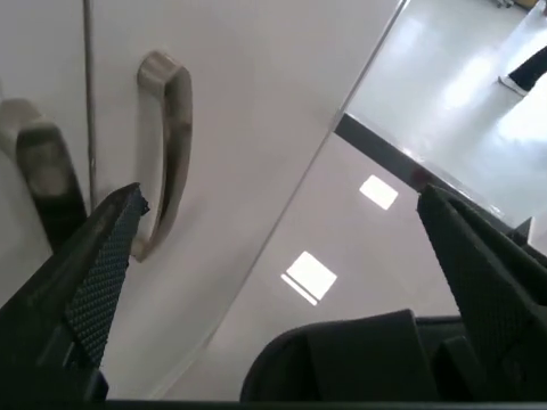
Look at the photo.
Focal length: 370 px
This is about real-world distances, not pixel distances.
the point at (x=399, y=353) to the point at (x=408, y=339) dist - 12 mm
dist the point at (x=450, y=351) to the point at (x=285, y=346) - 128 mm
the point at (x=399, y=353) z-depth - 253 mm
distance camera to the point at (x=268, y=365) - 267 mm
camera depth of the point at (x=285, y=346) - 273 mm
